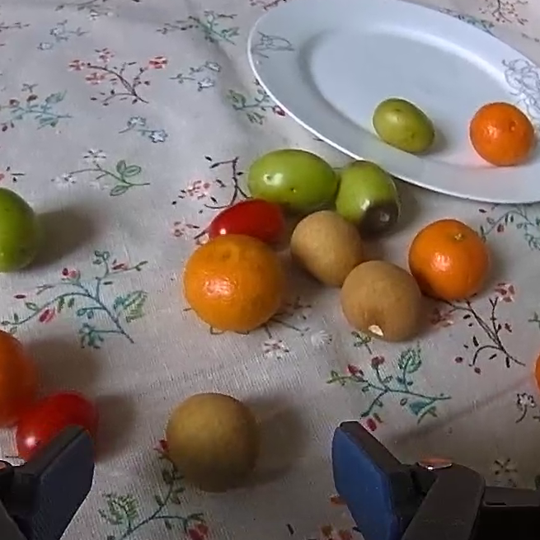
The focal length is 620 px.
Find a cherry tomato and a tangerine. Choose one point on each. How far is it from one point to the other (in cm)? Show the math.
Cherry tomato: pixel (259, 219), depth ≈ 23.1 cm
Tangerine: pixel (447, 256), depth ≈ 22.1 cm
Offset across the image ≈ 7.2 cm
Depth offset = 23.1 - 22.1 = 1.0 cm
Total distance = sqrt(offset across the image^2 + depth offset^2) = sqrt(7.2^2 + 1.0^2) = 7.3 cm
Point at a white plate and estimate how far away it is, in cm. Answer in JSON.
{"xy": [328, 55], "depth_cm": 33.9}
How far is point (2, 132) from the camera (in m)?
0.278
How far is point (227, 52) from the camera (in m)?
0.341
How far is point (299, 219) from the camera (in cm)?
25.3
